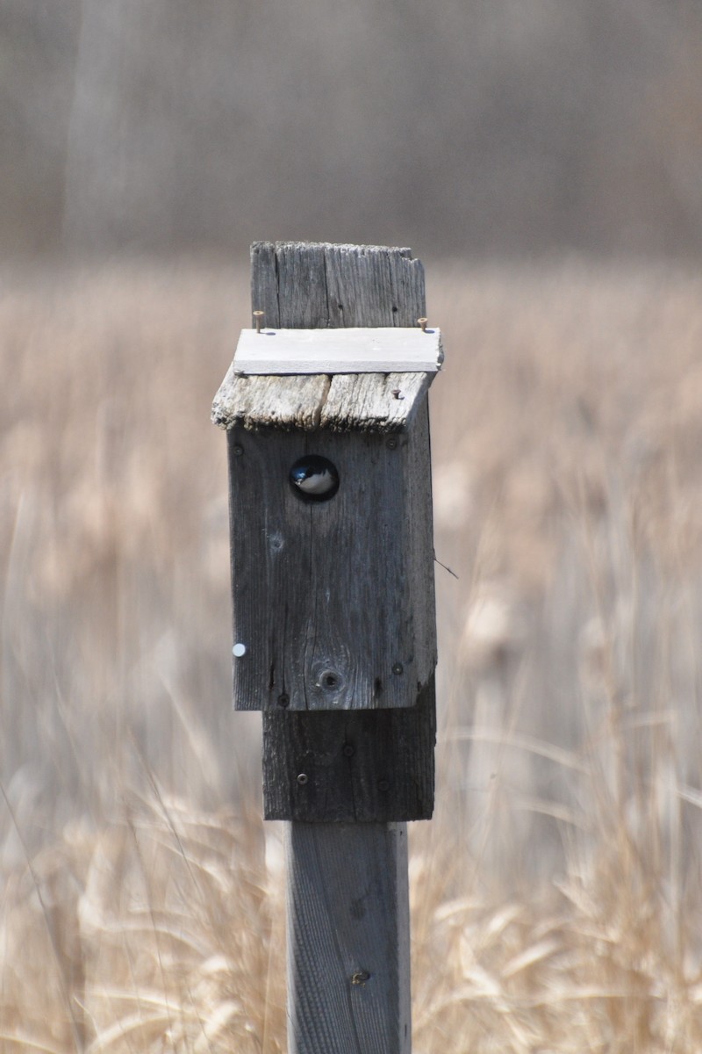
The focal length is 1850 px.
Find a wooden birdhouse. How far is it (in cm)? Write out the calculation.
Pixel: (330, 515)
Edge pixels: (330, 707), (333, 328)
Size in the image = sqrt((333 - 330)^2 + (707 - 328)^2) = 379 px
Physical size ≈ 28.6 cm
Depth = focal length * physical size / size in the image = 1850 * 28.6 / 379 = 139.6 cm
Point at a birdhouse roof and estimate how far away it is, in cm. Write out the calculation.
Pixel: (327, 379)
Edge pixels: (218, 392), (439, 367)
Size in the image = sqrt((439 - 218)^2 + (392 - 367)^2) = 222 px
Physical size ≈ 16.8 cm
Depth = focal length * physical size / size in the image = 1850 * 16.8 / 222 = 140.0 cm
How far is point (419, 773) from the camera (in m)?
1.463
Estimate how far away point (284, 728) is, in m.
1.465
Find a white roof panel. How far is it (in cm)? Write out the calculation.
Pixel: (339, 350)
Edge pixels: (236, 352), (442, 350)
Size in the image = sqrt((442 - 236)^2 + (352 - 350)^2) = 206 px
Physical size ≈ 15.8 cm
Depth = focal length * physical size / size in the image = 1850 * 15.8 / 206 = 141.9 cm
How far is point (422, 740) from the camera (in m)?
1.473
